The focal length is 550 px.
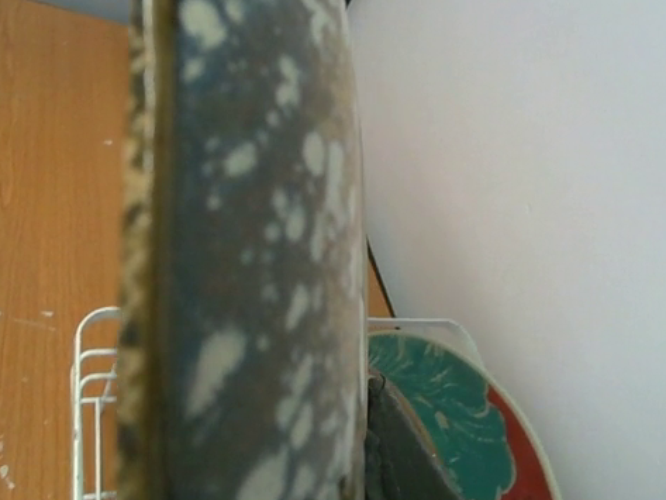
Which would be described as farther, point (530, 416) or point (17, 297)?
point (530, 416)

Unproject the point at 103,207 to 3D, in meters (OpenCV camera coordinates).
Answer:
(-0.211, -0.039, 0.496)

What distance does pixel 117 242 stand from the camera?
1.573 ft

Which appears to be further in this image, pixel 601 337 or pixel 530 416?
pixel 530 416

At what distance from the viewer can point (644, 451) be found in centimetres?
39.1

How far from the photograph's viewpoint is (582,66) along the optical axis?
1.476 ft

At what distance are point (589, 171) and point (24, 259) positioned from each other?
17.88 inches

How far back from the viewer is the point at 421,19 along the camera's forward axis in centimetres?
62.8

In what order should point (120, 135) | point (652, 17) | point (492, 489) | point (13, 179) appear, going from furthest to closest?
point (120, 135) → point (13, 179) → point (652, 17) → point (492, 489)

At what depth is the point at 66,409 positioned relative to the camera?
0.382 meters

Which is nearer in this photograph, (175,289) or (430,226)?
(175,289)

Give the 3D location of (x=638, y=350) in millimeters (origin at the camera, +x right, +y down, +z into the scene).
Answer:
(214, 70, 398)

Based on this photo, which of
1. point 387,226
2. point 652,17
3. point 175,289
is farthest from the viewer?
point 387,226

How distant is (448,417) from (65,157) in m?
0.413

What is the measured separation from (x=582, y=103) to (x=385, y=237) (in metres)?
0.269

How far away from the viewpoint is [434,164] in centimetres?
59.1

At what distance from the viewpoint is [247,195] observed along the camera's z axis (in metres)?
0.059

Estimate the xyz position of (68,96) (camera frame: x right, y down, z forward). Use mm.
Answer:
(-278, -161, 555)

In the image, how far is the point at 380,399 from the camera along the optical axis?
8.8 cm

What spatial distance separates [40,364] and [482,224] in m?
0.392

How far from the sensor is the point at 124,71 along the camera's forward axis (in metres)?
0.624

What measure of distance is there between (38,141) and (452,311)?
1.412 ft

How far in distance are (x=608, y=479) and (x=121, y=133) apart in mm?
529
